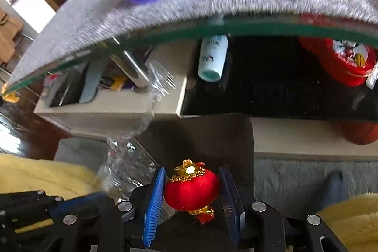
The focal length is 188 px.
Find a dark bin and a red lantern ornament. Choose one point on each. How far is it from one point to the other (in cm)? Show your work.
Dark bin: pixel (206, 138), depth ≈ 34.6 cm
Red lantern ornament: pixel (191, 192), depth ≈ 10.6 cm
Offset in the image plane ≈ 3.3 cm
Depth offset = 34.6 − 10.6 = 24.0 cm
Straight-line distance = √(offset in the image plane² + depth offset²) = √(3.3² + 24.0²) = 24.2 cm
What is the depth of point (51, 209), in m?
0.121
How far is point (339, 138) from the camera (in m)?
0.320
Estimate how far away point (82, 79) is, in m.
0.417
